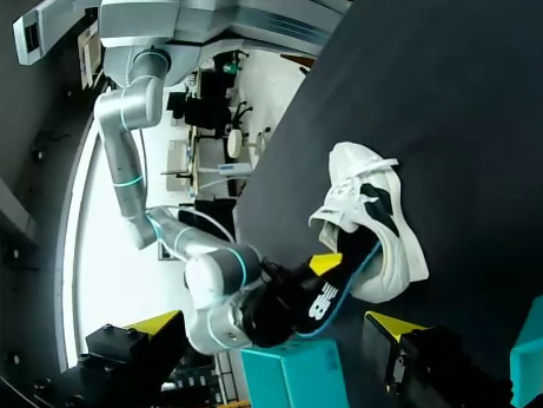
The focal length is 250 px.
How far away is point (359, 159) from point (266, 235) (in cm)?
54.6

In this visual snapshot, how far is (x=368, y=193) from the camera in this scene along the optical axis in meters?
0.355

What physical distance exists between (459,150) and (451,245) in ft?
0.431

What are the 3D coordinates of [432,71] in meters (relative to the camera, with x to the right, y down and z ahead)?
(0.246, -0.210, 0.284)

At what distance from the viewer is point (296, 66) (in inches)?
89.83

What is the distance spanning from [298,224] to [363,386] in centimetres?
44.1

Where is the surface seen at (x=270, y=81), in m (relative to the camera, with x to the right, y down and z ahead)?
(-0.018, -1.542, 2.880)

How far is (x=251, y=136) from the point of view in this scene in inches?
135.42

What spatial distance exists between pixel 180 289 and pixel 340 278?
10.361ft

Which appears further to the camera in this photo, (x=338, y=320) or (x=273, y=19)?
(x=273, y=19)

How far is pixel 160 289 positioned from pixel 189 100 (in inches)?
100.90

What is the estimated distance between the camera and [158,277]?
295.8 centimetres

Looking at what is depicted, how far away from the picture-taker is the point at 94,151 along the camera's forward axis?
11.102ft

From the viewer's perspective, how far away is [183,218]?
2.060 m

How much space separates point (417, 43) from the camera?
29.9 cm

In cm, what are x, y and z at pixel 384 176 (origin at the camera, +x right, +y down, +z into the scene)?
(17.7, -4.6, 36.2)

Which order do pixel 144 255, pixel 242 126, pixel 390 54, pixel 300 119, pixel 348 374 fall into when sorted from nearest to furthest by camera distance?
1. pixel 390 54
2. pixel 348 374
3. pixel 300 119
4. pixel 144 255
5. pixel 242 126

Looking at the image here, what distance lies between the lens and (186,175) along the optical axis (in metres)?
3.549

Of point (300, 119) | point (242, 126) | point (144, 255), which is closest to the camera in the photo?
point (300, 119)

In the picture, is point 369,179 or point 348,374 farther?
point 348,374

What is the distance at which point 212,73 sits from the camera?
4665mm

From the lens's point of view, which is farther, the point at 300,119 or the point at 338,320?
the point at 300,119

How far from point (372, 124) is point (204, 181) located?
3.493 m
